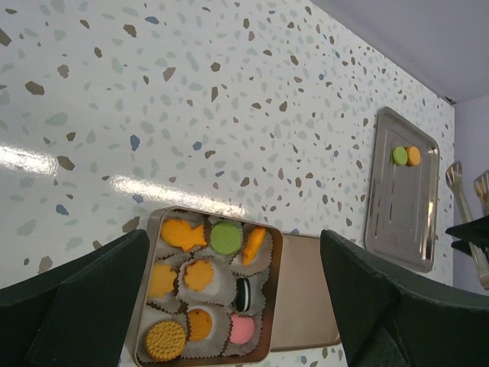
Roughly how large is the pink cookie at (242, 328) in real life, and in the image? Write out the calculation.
Physical span ≈ 3.7 cm
Edges: (242, 344), (243, 317)
Span in the image = √((243 - 242)² + (344 - 317)²) = 27 px
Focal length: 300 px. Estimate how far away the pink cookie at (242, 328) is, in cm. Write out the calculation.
Distance from the camera = focal length × physical span / span in the image = 300 × 3.7 / 27 = 41.1 cm
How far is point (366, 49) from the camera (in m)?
0.69
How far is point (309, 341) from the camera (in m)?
0.51
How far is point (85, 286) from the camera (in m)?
0.09
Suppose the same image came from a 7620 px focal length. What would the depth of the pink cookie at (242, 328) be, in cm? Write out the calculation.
Distance from the camera = focal length × physical span / span in the image = 7620 × 3.7 / 27 = 1044.2 cm
